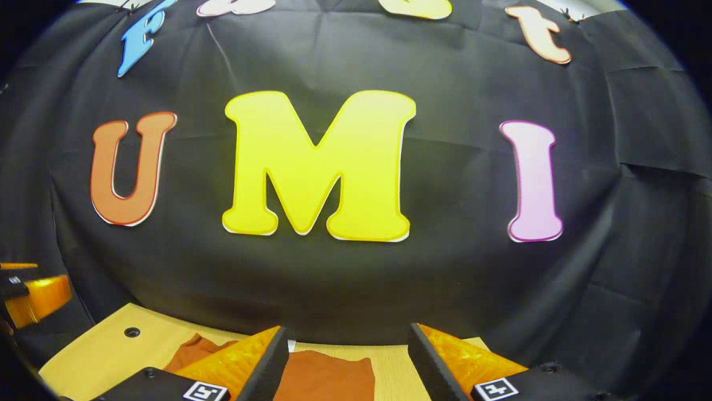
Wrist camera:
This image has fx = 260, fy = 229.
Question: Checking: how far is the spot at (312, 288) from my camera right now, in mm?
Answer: ~508 millimeters

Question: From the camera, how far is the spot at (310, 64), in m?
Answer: ~0.502 meters

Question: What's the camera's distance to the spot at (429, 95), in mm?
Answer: ~526 millimeters

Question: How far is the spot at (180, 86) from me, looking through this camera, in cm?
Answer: ~45.1 centimeters

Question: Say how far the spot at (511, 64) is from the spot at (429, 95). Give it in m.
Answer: ~0.331 meters

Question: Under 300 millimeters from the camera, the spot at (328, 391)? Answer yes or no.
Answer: no

